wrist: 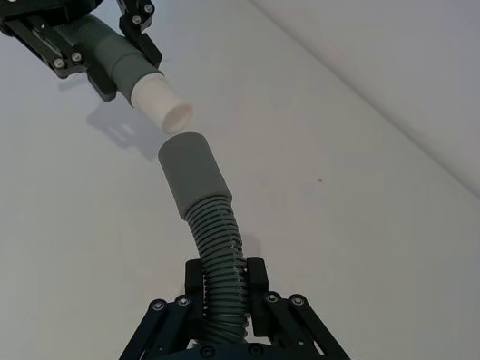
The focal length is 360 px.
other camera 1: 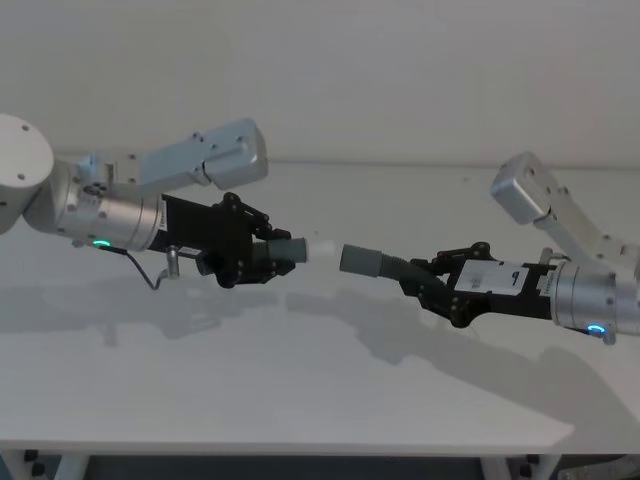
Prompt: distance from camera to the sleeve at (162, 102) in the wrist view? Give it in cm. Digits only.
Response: 19.1

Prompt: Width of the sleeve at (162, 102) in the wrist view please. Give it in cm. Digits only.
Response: 2.0

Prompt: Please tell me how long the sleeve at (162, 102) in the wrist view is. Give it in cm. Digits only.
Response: 3.5

